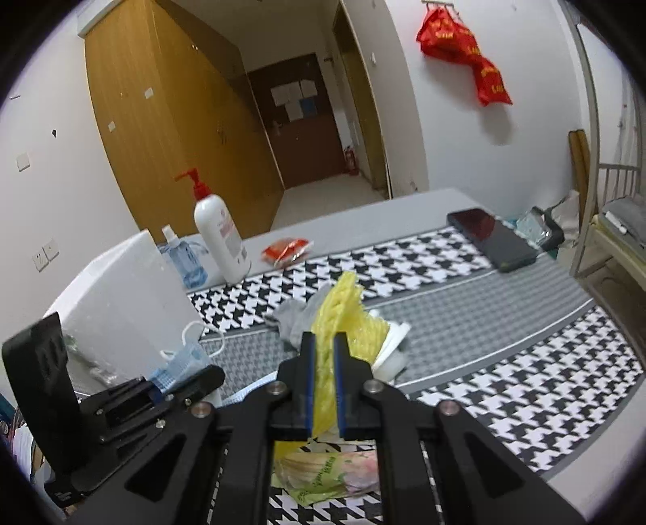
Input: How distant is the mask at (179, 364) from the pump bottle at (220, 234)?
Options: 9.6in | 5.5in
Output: 9.6in
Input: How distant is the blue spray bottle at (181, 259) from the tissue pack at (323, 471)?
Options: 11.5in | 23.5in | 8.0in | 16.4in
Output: 16.4in
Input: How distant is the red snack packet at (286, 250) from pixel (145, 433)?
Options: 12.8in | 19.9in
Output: 12.8in
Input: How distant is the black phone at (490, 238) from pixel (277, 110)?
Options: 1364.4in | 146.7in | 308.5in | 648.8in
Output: 146.7in
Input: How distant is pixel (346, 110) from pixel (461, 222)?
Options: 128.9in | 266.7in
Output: 128.9in
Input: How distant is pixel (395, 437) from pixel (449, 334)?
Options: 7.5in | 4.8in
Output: 7.5in
